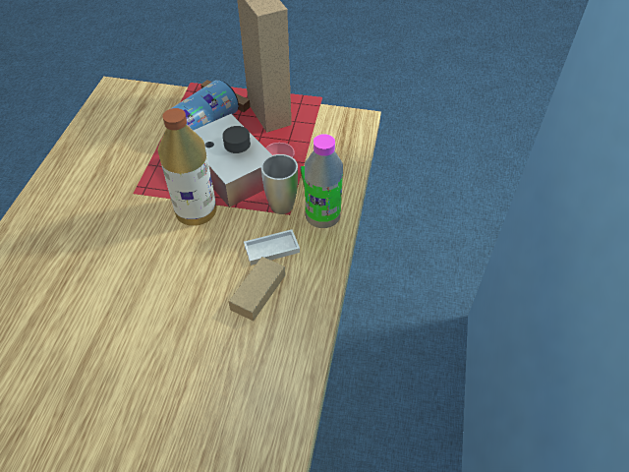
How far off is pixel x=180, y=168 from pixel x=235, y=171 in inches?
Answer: 4.5
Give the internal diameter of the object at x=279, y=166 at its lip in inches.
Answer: 1.9
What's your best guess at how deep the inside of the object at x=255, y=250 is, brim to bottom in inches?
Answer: 0.3
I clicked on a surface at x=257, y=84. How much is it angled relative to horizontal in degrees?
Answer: 90
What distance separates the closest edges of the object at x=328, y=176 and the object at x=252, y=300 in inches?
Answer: 4.0
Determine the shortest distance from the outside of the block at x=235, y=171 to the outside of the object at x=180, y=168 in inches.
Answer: 0.5
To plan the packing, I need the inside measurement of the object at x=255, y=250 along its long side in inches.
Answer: 2.7
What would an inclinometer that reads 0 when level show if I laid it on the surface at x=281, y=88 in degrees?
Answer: 90
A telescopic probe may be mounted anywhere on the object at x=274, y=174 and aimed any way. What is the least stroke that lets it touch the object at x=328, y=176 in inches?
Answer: 0.5
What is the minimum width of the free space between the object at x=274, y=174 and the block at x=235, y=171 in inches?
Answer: 0.8
